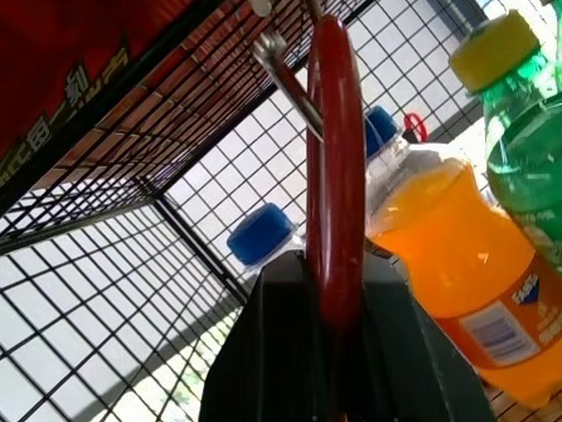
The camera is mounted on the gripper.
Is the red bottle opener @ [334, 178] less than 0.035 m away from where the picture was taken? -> No.
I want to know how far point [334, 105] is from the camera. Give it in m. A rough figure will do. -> About 0.07 m from the camera.
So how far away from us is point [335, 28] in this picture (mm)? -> Looks like 75 mm.
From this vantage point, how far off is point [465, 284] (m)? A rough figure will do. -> About 0.21 m.
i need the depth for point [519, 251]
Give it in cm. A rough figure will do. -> Point [519, 251] sits about 20 cm away.
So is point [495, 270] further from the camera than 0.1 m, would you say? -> Yes.
